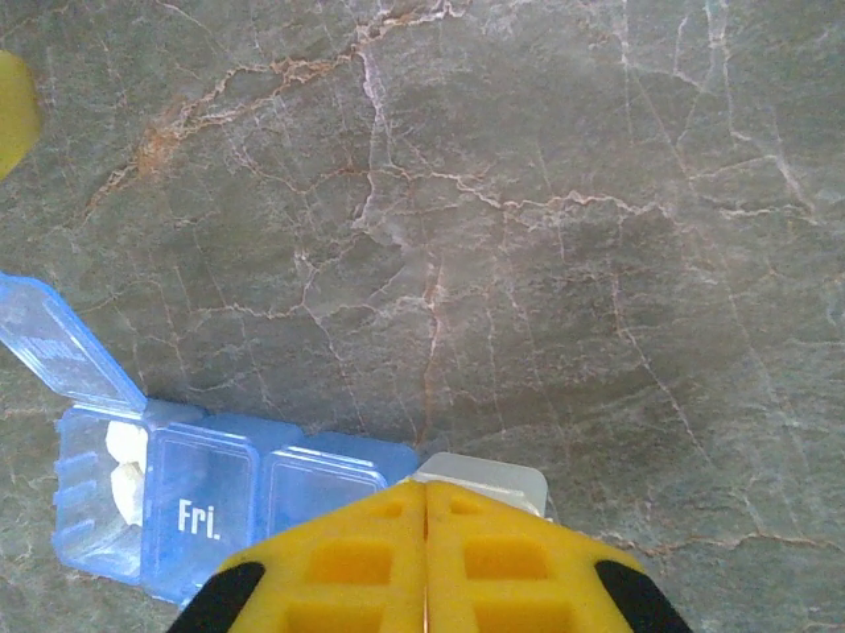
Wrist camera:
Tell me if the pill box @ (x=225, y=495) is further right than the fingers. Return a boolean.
False

